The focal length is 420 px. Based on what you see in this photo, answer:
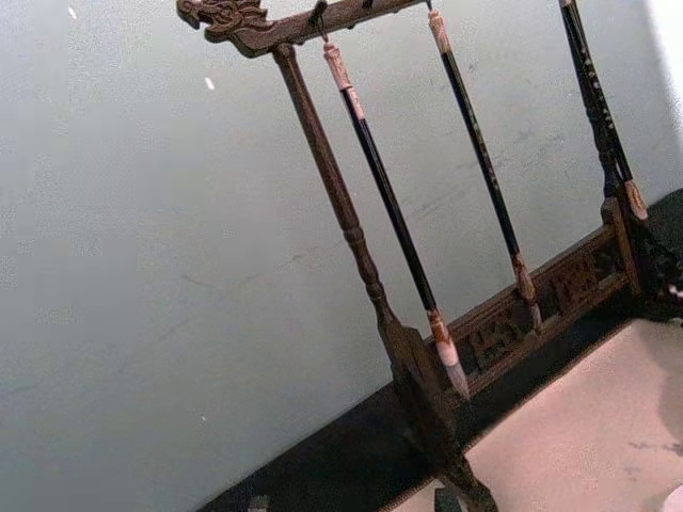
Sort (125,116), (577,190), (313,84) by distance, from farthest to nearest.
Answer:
1. (577,190)
2. (313,84)
3. (125,116)

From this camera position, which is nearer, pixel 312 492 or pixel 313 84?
pixel 312 492

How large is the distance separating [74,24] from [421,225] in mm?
354

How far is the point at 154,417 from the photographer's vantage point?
1.243 feet

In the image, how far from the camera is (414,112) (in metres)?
0.435

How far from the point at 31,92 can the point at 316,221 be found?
252mm

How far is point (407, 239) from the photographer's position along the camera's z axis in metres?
0.280

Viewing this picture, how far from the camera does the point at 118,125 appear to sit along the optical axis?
346mm

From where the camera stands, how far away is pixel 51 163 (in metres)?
0.333

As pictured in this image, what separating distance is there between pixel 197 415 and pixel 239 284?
0.129 meters

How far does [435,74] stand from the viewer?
0.439 meters

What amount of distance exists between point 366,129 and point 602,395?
26.2 centimetres

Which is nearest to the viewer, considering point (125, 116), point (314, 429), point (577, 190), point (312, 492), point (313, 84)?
point (312, 492)

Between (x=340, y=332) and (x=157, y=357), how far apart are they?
17.4 cm

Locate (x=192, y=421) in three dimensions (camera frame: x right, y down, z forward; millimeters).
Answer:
(-141, 161, 391)

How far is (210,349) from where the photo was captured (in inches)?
15.35

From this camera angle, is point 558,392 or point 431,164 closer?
point 558,392

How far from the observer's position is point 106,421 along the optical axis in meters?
0.366

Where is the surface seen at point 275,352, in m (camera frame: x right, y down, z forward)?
(-0.066, 0.101, 0.411)

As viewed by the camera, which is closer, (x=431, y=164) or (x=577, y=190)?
(x=431, y=164)

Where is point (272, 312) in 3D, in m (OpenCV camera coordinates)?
(-0.068, 0.060, 0.406)

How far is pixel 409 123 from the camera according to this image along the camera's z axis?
43.4 centimetres

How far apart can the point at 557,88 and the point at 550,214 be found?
5.91 inches
